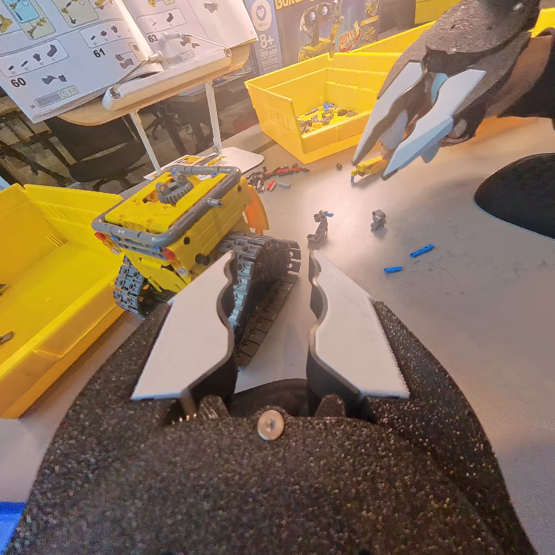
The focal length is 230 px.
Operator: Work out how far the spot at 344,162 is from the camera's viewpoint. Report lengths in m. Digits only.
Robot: 0.396
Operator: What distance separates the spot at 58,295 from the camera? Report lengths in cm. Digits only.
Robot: 31.3
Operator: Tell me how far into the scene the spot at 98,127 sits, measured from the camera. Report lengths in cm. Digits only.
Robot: 173.9
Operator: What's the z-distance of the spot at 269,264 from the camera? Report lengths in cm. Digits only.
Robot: 21.5
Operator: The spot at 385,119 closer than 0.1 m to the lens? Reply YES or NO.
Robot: NO
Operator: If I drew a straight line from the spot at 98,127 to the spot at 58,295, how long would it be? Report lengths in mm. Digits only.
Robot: 2106
